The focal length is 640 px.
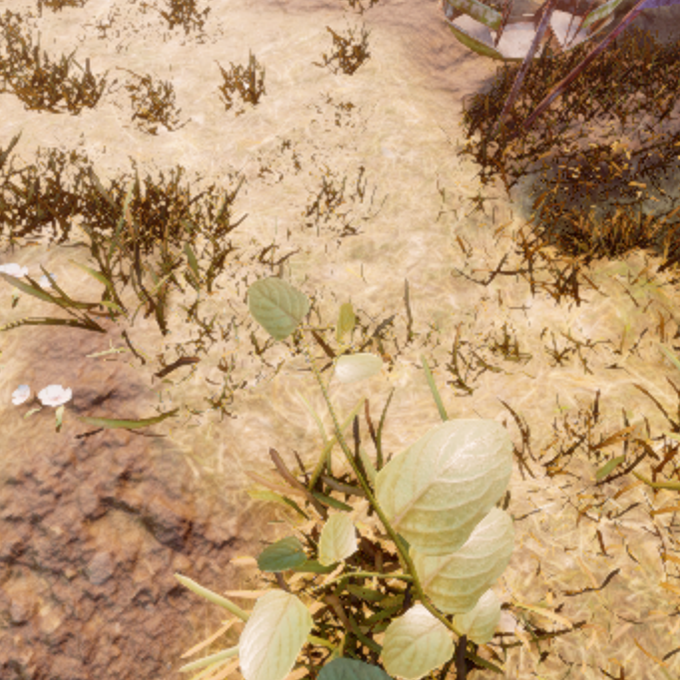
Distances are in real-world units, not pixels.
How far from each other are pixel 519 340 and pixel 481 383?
567 mm

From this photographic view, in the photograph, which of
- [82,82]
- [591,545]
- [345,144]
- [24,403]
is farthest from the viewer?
[82,82]

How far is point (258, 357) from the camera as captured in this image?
5425 millimetres

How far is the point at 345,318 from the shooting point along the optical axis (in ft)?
6.25

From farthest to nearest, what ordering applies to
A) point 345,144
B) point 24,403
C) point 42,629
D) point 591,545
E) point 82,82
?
point 82,82 → point 345,144 → point 24,403 → point 42,629 → point 591,545

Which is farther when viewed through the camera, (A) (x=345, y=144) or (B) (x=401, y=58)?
(B) (x=401, y=58)

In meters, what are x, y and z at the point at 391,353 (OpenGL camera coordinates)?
(0.48, -0.11, -5.86)

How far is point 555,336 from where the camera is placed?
5729mm

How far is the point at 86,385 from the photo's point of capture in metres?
5.46

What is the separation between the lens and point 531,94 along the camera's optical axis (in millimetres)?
7414

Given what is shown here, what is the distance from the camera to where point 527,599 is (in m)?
4.04

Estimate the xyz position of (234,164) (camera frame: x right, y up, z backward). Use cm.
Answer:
(-126, 212, -753)

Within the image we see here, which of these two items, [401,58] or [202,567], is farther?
[401,58]

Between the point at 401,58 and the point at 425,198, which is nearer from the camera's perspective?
the point at 425,198

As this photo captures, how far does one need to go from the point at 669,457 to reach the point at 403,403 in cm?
219

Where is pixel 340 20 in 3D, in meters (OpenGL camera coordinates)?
(0.01, 4.54, -8.78)

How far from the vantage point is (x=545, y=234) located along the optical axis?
6859 millimetres

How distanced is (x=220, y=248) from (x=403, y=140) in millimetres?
2638

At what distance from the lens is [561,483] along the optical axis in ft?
14.4

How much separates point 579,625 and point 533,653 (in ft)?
1.51

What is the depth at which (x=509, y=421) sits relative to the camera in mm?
5027

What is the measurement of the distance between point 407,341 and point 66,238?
3634 mm

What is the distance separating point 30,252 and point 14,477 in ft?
7.84
